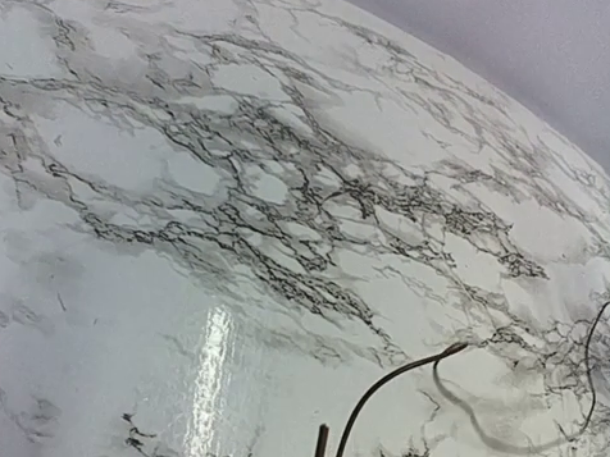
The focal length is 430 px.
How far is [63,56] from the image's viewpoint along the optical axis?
236 millimetres

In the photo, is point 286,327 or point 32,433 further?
point 286,327

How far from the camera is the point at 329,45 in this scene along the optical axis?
38.1 cm

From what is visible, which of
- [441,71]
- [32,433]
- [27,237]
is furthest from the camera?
[441,71]

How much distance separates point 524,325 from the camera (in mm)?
284

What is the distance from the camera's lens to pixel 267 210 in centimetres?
23.7

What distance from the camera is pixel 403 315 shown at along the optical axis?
0.237 meters

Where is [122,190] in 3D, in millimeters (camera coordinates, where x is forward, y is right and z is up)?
(204, -92, 20)

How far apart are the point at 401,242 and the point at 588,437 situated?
8.44 inches

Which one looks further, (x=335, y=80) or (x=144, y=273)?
(x=335, y=80)

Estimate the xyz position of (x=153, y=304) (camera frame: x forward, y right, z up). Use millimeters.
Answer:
(180, -67, -32)

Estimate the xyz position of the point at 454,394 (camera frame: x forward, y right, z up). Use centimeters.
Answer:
(22.2, 8.5, -9.3)

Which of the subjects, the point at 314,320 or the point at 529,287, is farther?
the point at 529,287

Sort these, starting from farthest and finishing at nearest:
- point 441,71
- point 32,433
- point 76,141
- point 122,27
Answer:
point 441,71 → point 122,27 → point 76,141 → point 32,433

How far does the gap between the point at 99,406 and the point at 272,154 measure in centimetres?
17.5

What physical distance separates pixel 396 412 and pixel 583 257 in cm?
32.0

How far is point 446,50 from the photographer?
1.757ft

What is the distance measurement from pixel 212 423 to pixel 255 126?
0.597ft

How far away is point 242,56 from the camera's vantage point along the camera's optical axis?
0.311 metres

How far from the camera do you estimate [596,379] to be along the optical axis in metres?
0.294

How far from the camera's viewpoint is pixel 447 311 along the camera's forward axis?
0.840 ft

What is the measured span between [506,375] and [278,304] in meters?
0.161

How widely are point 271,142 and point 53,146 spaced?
13.1cm
